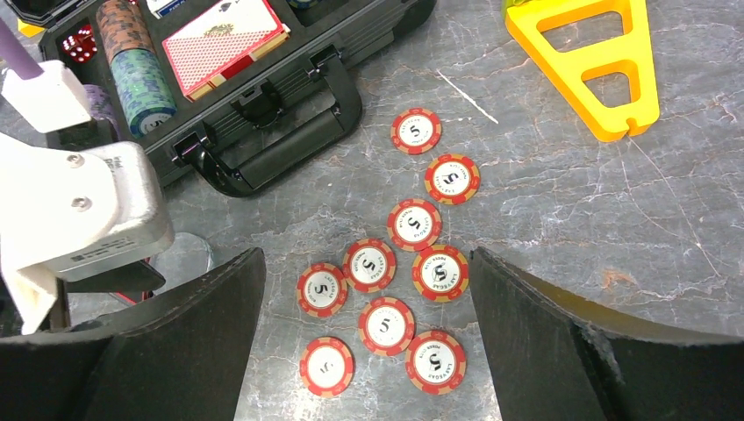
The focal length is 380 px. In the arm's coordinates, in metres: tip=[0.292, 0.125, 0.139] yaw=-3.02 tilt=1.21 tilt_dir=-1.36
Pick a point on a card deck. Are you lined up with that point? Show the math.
Card deck: pixel (224, 45)
Where the gripper would land if lowered straight down: (410, 290)
Gap right in the image ≈ -0.126 m
Gap up in the image ≈ 0.178 m
Image right, in the arm's axes = (cos(yaw), sin(yaw)) = (cos(-3.02), sin(-3.02)) = (-0.993, -0.121)
Image up, in the arm's axes = (-sin(yaw), cos(yaw)) = (0.121, -0.993)
Move = gap right × image right + gap up × image up = -0.126 × (-0.993, -0.121) + 0.178 × (0.121, -0.993) = (0.147, -0.162) m
Target = tip + move = (0.292, 0.125) + (0.147, -0.162) = (0.439, -0.037) m
Distance to move = √(0.147² + (-0.162)²) = 0.219 m
Lined up (within 0.02 m)? 0.219 ≥ 0.02, so no
